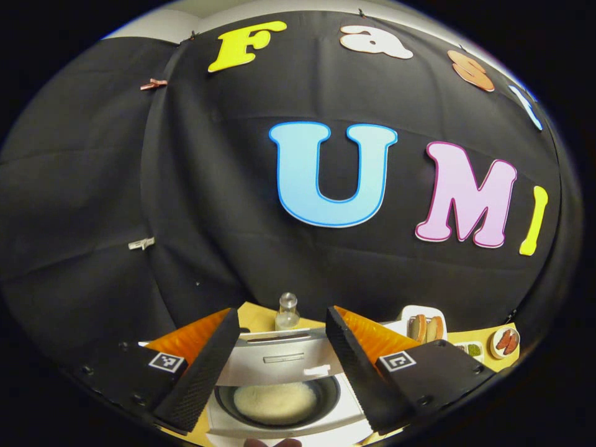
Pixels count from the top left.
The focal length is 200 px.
If you stretched a string from the surface at <226, 182> straight to the surface at <210, 292>, how long would it be, in centimeters? Number only.
=> 49.9
If you stretched a string from the surface at <189, 213> straight to the surface at <376, 106>, how long would it be, in centimeters? Number only.
=> 67.9
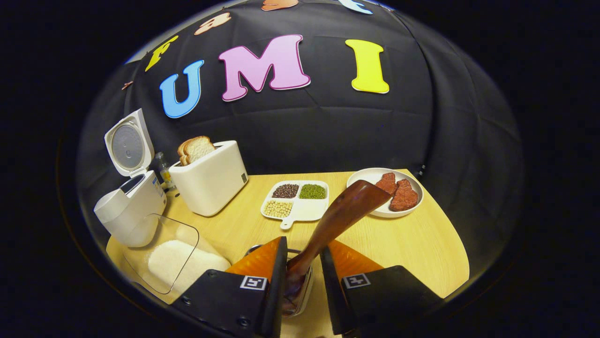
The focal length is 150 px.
If you stretched a string from the surface at <340, 226> straight to the surface at <210, 240>, how long would it be, in centimeters? Number only.
=> 31.1
If you stretched a string from the surface at <273, 165> straight to the surface at <416, 136>, how long would it be, in centimeters? Number only.
=> 62.4
